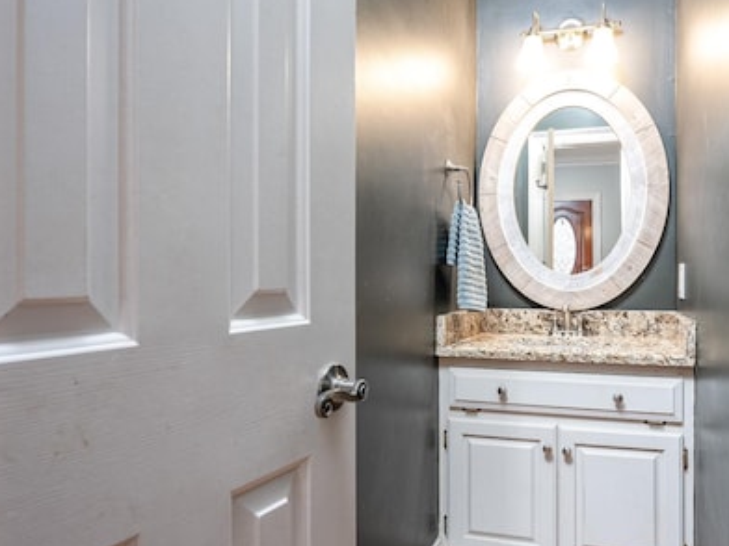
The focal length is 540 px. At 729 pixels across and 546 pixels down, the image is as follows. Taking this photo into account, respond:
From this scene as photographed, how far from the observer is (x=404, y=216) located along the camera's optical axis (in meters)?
1.62

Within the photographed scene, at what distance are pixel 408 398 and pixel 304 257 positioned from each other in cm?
99

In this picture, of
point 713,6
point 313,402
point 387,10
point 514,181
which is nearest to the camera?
point 313,402

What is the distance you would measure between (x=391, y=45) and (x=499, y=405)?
4.00ft

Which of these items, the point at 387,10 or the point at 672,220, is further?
the point at 672,220

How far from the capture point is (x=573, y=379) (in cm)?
175

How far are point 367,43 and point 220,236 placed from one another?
0.92m

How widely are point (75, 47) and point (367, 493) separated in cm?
121

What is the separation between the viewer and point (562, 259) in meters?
2.18

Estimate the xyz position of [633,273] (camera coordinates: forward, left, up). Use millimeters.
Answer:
(2039, -1087, -4)

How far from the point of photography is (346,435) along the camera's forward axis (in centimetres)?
91

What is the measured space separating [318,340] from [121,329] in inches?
12.6

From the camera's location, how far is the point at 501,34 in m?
2.29

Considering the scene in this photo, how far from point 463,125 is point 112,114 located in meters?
1.81

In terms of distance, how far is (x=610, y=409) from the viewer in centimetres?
170

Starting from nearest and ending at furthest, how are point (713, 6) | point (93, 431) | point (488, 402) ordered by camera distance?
1. point (93, 431)
2. point (713, 6)
3. point (488, 402)

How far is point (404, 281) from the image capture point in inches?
64.3

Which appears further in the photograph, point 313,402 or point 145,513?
point 313,402

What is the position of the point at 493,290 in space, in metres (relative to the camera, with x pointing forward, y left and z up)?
(2.30, -0.57, -0.08)

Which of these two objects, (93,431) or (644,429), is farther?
(644,429)

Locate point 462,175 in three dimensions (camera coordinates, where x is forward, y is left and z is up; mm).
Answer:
(2132, -401, 392)

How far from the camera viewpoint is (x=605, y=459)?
170cm

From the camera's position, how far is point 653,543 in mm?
1633
